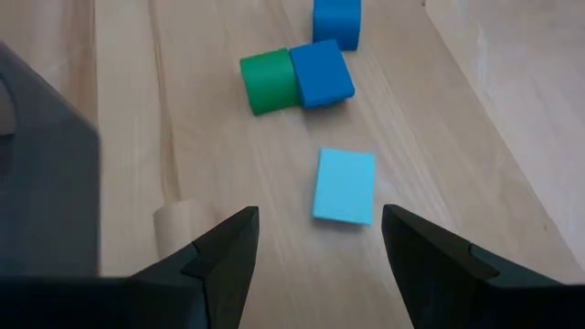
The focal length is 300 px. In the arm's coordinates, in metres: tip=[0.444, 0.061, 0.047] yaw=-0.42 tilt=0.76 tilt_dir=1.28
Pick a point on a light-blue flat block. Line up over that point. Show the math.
Light-blue flat block: at (345, 186)
Spot straight below the gripper: (327, 238)
Error right in the image ≈ 0.010 m
Error up in the image ≈ 0.022 m
Image right, in the arm's axes = (cos(yaw), sin(yaw)) = (cos(-0.42), sin(-0.42)) = (0.913, -0.408)
Image up, in the arm's axes = (-sin(yaw), cos(yaw)) = (0.408, 0.913)
Move = error right × image right + error up × image up = 0.010 × (0.913, -0.408) + 0.022 × (0.408, 0.913) = (0.018, 0.016) m
Goal = tip + move = (0.444, 0.061) + (0.018, 0.016) = (0.462, 0.077) m
Length of the move = √(0.018² + 0.016²) = 0.024 m
Lined up before moving (within 0.02 m)? 0.024 ≥ 0.02, so no
